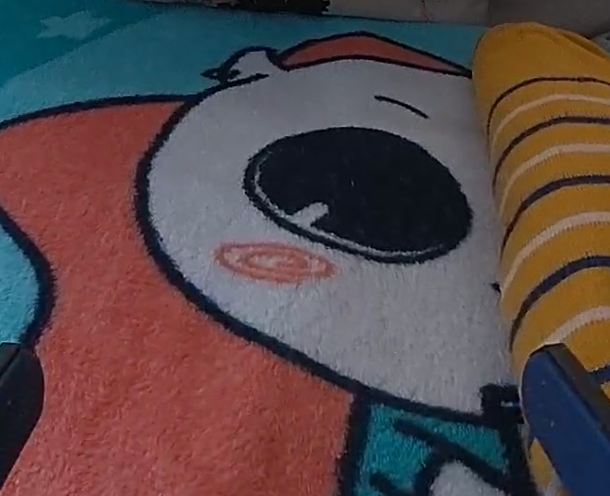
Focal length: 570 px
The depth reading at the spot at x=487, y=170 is 294 millimeters.
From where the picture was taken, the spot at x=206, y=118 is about 313 millimeters away.
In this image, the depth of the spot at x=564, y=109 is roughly 231 millimeters.
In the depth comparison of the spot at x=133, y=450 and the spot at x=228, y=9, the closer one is the spot at x=133, y=450.
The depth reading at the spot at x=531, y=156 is 219 millimeters.
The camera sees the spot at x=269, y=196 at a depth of 270 millimeters.
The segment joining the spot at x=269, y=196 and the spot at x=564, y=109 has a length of 143 millimeters.
